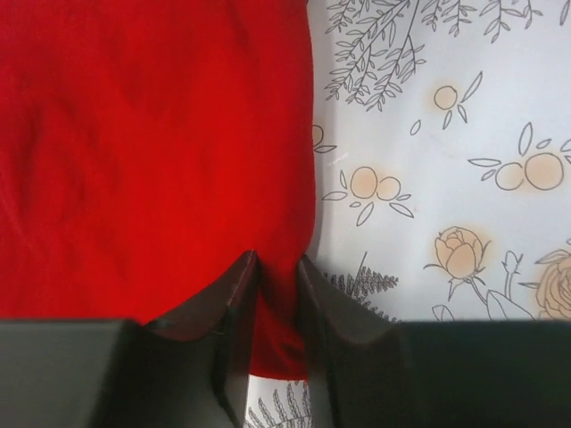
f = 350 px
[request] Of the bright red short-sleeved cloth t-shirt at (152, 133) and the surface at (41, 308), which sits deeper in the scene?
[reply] The surface at (41, 308)
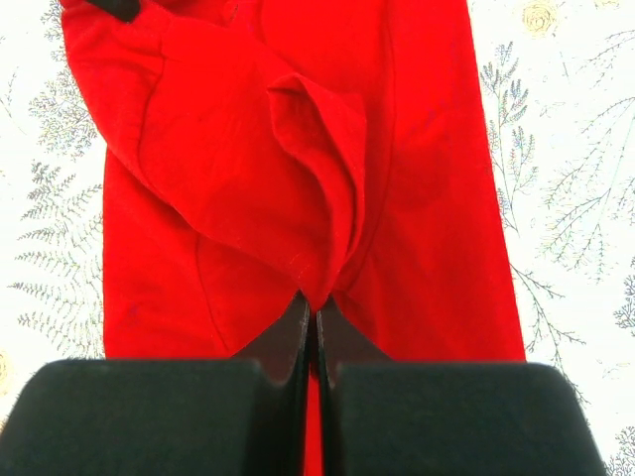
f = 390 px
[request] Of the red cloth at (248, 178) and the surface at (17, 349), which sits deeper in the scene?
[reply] The surface at (17, 349)
